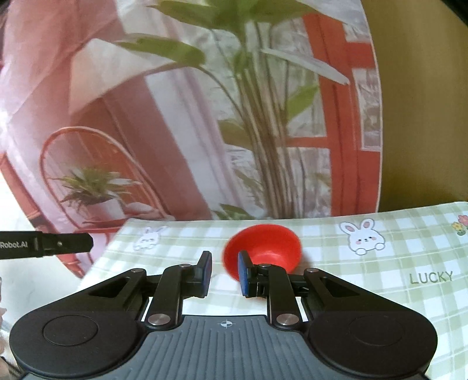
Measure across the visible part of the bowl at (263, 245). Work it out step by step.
Actual size ~ 12.1 cm
Edges: (222, 256), (301, 244)
Size in the image = sqrt((301 - 222)**2 + (256 - 244)**2) = 80 px
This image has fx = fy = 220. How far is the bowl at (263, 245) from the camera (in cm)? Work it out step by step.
Depth = focal length * actual size / size in the image = 220 * 12.1 / 80 = 33.3 cm
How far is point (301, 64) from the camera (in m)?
0.277
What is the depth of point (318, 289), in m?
0.070
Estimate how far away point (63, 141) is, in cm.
45.0
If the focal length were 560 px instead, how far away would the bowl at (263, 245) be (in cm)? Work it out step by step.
Depth = focal length * actual size / size in the image = 560 * 12.1 / 80 = 84.7 cm
